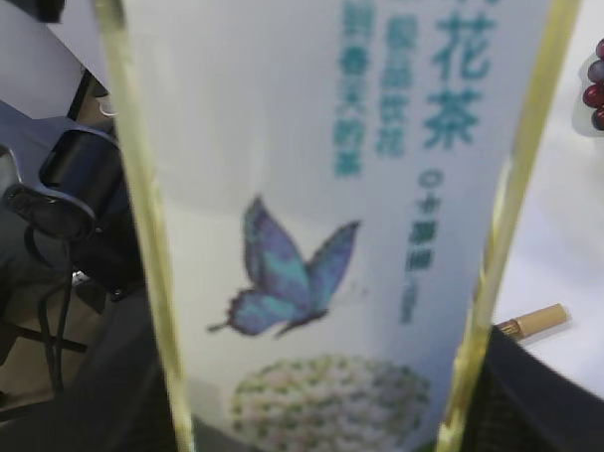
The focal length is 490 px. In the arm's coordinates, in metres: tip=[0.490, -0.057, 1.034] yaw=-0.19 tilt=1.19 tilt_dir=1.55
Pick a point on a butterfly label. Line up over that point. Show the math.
Butterfly label: pixel (284, 267)
Spot straight below the gripper: below the image
Error right in the image ≈ 0.018 m
Error up in the image ≈ -0.029 m (measured parallel to the ground, though from here the point appears above the landing spot)
Image right, in the arm's axes = (cos(yaw), sin(yaw)) = (cos(-0.19), sin(-0.19)) = (0.982, -0.189)
Image up, in the arm's axes = (-sin(yaw), cos(yaw)) = (0.189, 0.982)
Move = error right * image right + error up * image up = 0.018 * (0.982, -0.189) + (-0.029) * (0.189, 0.982) = (0.012, -0.032) m
Target = tip + move = (0.490, -0.057) + (0.012, -0.032) = (0.502, -0.089) m
Distance to move = sqrt(0.012^2 + (-0.032)^2) = 0.034 m
Lined up before the move (within 0.02 m)? 0.034 >= 0.02, so no
